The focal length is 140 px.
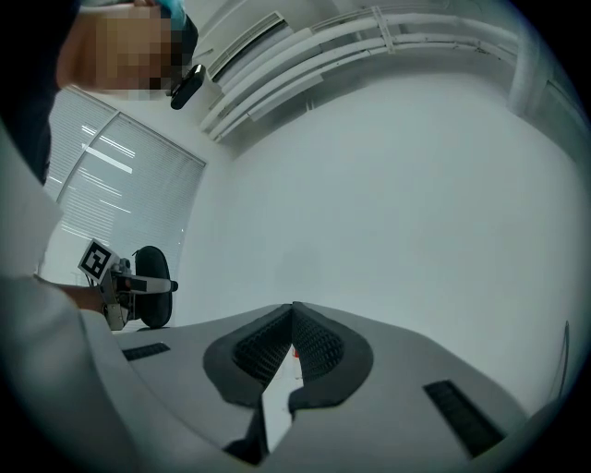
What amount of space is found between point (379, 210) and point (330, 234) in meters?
0.240

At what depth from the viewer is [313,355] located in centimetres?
7.5

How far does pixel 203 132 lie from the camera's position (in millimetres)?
1288

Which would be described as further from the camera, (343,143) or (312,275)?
(343,143)

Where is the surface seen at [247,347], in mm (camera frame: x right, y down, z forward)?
(-25, 61, 62)

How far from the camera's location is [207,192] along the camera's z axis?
4.192 ft

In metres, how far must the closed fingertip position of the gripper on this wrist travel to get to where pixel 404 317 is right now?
0.526

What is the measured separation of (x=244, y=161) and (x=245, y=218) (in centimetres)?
82.2

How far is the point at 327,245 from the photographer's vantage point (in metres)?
0.615

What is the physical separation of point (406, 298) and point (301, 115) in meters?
1.612

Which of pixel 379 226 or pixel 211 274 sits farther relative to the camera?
pixel 211 274

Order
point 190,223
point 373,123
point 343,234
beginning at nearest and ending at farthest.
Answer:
point 343,234 → point 373,123 → point 190,223

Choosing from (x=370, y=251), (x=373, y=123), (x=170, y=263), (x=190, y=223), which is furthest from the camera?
(x=190, y=223)

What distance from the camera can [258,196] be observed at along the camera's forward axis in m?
1.013

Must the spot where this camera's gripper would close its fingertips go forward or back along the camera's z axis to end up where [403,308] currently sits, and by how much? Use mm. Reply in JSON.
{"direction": "forward", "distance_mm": 276}

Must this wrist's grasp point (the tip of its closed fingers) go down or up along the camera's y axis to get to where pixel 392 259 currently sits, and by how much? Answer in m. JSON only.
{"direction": "down", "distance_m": 0.038}

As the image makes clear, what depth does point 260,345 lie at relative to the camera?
0.071m

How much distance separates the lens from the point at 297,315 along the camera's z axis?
0.094 meters

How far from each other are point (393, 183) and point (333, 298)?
56.3cm

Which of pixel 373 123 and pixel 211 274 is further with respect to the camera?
pixel 211 274

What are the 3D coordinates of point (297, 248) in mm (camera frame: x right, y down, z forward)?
(19, 71, 692)

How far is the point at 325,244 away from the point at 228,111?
5.870ft

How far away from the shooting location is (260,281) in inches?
29.55

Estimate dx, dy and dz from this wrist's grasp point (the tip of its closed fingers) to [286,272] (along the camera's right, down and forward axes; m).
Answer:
(-0.029, 0.138, 0.577)

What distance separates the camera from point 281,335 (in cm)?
8.9

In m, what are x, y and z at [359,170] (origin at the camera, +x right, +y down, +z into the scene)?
(0.331, -0.324, 0.632)

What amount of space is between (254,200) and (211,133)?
1220 mm
